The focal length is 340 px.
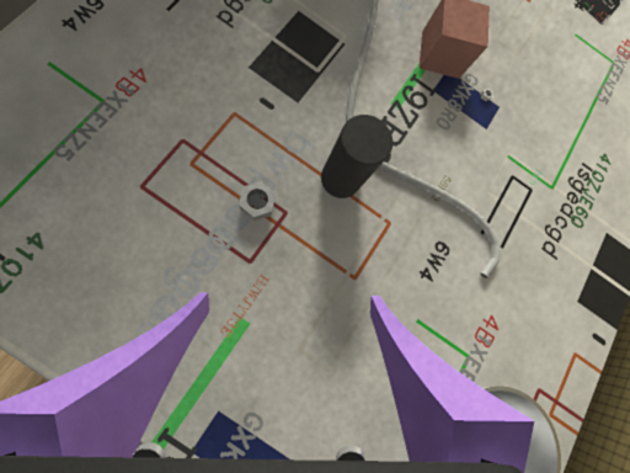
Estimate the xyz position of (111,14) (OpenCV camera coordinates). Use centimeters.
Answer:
(-17.3, -18.8, 28.6)

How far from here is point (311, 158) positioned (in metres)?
0.291

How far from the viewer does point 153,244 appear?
10.10 inches

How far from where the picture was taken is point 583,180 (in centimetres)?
33.3

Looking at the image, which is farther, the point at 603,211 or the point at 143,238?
the point at 603,211

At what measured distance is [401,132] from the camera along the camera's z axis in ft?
1.017

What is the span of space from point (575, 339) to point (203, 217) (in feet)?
1.110

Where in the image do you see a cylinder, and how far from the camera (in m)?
(356, 155), 0.216 m

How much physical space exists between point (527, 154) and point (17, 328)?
446mm

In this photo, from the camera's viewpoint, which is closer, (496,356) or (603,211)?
(496,356)

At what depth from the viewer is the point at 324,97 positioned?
0.996 ft

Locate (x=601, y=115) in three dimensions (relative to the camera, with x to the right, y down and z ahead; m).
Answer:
(0.300, -0.127, 0.353)

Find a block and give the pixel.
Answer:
[454, 37]

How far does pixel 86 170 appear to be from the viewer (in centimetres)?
25.9

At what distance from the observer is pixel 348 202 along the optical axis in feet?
0.947

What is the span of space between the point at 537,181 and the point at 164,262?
0.343m

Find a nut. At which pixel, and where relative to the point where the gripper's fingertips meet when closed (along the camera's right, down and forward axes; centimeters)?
(257,191), offset (-3.5, -6.6, 11.9)

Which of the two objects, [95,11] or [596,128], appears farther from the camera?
[596,128]

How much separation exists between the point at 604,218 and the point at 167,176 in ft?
1.331

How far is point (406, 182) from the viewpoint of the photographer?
301 millimetres
